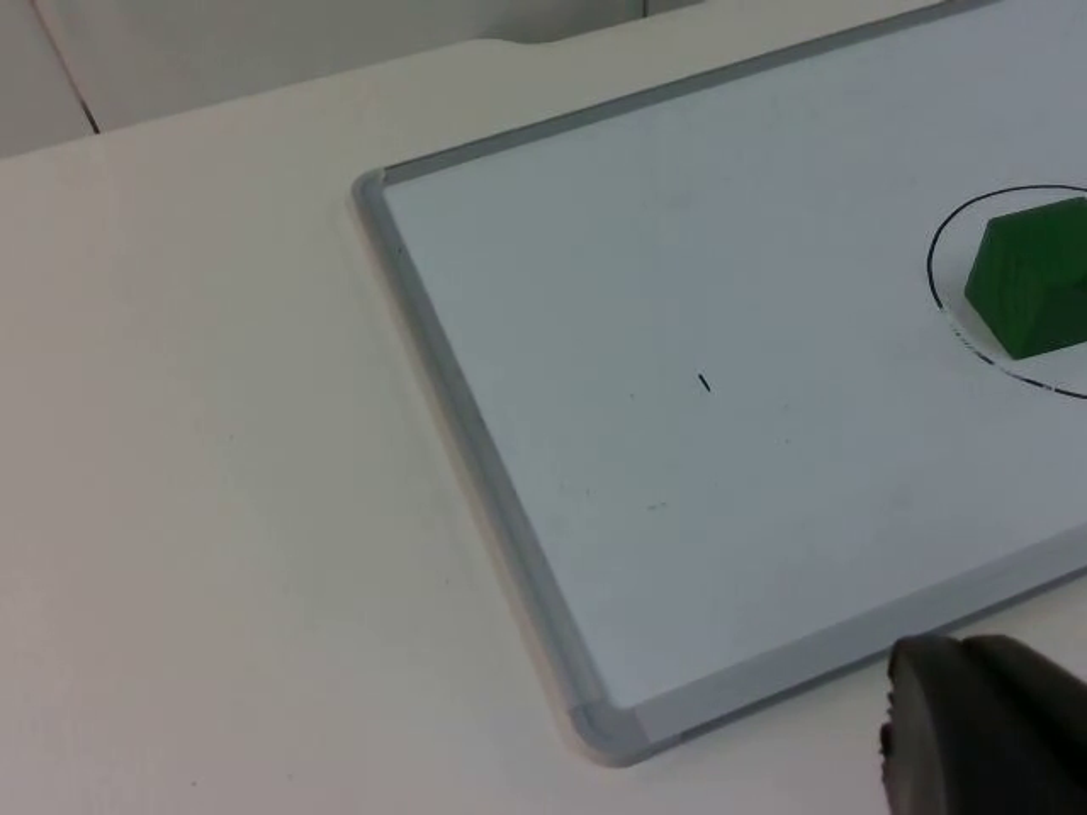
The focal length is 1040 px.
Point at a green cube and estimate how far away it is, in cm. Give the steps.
Pixel: (1028, 279)
Opposite edges: (1026, 211), (1026, 357)
Apparent size = 357 − 211 = 146 px
Actual size ≈ 6.7 cm
Distance from the camera = focal length × actual size / apparent size = 1040 × 6.7 / 146 = 47.7 cm
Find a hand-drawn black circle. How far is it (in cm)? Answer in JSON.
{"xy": [1028, 187], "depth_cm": 57.3}
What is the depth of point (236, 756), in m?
0.400
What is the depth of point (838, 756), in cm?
38.3
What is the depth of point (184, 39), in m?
0.659
